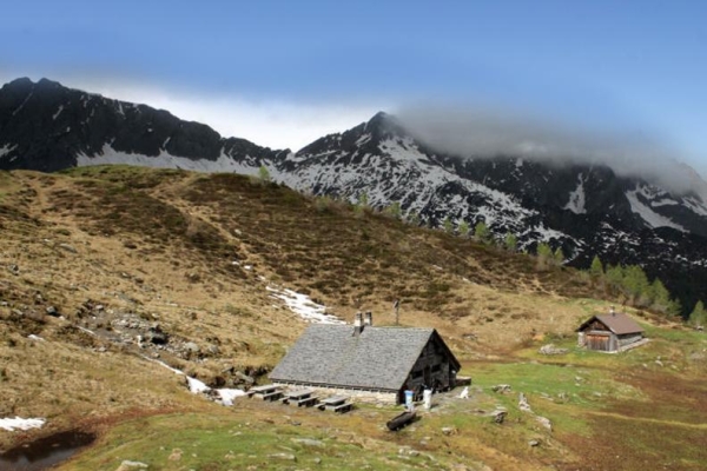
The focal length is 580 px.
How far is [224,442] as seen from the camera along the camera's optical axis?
24125 mm

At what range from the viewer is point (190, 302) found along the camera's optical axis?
241 feet

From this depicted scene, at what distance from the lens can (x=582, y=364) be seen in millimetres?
72312

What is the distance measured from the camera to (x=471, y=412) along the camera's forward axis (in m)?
36.9

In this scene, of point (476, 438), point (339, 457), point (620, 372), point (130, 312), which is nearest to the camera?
point (339, 457)

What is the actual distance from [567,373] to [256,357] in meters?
31.8

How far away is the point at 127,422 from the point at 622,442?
29.4 metres

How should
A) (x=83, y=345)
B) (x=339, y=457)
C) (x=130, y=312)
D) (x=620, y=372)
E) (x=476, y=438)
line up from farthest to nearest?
(x=620, y=372), (x=130, y=312), (x=83, y=345), (x=476, y=438), (x=339, y=457)

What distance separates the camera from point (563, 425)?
39031 millimetres

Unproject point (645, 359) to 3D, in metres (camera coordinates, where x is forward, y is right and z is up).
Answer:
(71.38, 35.70, -15.22)

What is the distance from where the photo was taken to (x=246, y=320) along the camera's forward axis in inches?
2672

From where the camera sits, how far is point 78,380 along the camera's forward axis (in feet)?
109

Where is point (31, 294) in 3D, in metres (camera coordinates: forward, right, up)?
(45.06, -24.91, -4.60)

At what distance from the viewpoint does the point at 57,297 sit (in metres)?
47.5

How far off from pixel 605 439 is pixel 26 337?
37.2 metres

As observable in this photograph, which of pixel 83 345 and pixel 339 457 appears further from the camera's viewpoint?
pixel 83 345

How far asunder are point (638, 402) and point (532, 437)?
72.2 feet

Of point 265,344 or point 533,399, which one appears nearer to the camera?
point 533,399

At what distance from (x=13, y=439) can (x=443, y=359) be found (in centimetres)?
2915

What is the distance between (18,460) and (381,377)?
21.9 meters

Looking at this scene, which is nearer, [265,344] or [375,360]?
[375,360]

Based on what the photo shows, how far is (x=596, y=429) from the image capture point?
3925 centimetres

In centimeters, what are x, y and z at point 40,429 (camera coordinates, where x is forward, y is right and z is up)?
(2739, -1470, -911)
